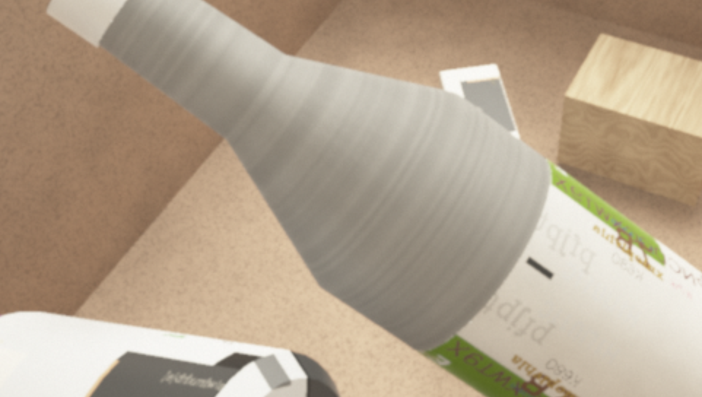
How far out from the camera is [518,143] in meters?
0.32

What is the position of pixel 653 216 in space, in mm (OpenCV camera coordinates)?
(160, 10, 532)

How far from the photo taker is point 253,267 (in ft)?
1.74

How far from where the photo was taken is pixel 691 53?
24.07 inches

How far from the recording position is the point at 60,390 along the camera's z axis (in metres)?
0.27

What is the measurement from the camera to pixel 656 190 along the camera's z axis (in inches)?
21.12

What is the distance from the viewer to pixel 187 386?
0.26 metres

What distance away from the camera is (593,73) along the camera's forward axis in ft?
1.75

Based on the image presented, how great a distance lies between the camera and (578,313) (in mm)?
302

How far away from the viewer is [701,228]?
0.52 metres

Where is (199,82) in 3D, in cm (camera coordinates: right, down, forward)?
(-4.4, -3.4, 29.9)
